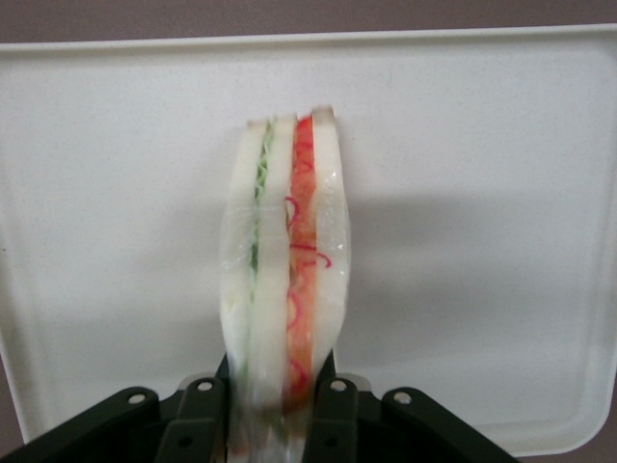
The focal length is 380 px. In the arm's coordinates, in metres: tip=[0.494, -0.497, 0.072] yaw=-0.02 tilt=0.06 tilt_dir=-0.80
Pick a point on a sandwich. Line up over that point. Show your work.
Sandwich: pixel (284, 259)
Where the gripper would land: (283, 356)
Gap right in the image ≈ 0.002 m
Gap up in the image ≈ 0.049 m
Image right, in the arm's axes = (cos(yaw), sin(yaw)) = (cos(-0.02), sin(-0.02)) = (1.000, -0.020)
Image up, in the arm's axes = (-sin(yaw), cos(yaw)) = (0.020, 1.000)
Move = gap right · image right + gap up · image up = 0.002 · (1.000, -0.020) + 0.049 · (0.020, 1.000) = (0.003, 0.049) m
New position = tip + move = (0.494, -0.497) + (0.003, 0.049) = (0.497, -0.448) m
Length of the move = √(0.003² + 0.049²) = 0.049 m
Lined up before the move (within 0.02 m)? 0.049 ≥ 0.02, so no
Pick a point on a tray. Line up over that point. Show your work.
Tray: pixel (482, 193)
Where the gripper would land: (283, 356)
Gap right in the image ≈ 0.118 m
Gap up in the image ≈ 0.062 m
Image right, in the arm's axes = (cos(yaw), sin(yaw)) = (cos(-0.02), sin(-0.02)) = (1.000, -0.020)
Image up, in the arm's axes = (-sin(yaw), cos(yaw)) = (0.020, 1.000)
Move = gap right · image right + gap up · image up = 0.118 · (1.000, -0.020) + 0.062 · (0.020, 1.000) = (0.119, 0.060) m
New position = tip + move = (0.494, -0.497) + (0.119, 0.060) = (0.613, -0.437) m
Length of the move = √(0.119² + 0.060²) = 0.133 m
Lined up before the move (within 0.02 m)? 0.133 ≥ 0.02, so no
